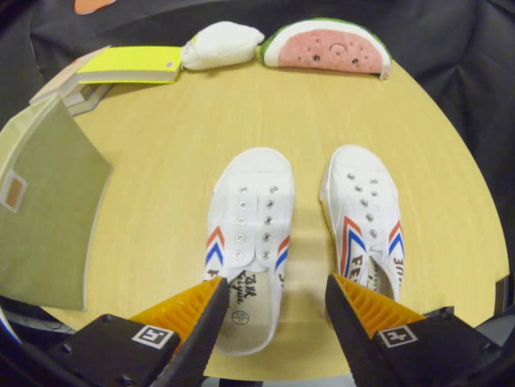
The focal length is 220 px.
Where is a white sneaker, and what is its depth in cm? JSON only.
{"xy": [253, 195], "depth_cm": 21.8}
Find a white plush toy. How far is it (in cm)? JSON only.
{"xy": [222, 46], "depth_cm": 36.7}
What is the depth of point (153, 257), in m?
0.216
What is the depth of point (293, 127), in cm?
33.1
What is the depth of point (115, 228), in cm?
23.4
